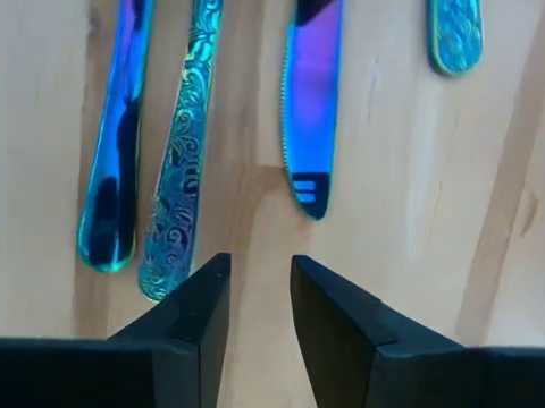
Distance from the claw tips to the patterned handle is estimated at 42 millimetres.
The approach-axis offset between the TCP and the knife blade is 40 millimetres.
In this image, the knife blade sits on the gripper's right.
The TCP, moving up or down in the tool frame to center on the knife blade, needs to go 42 millimetres up.
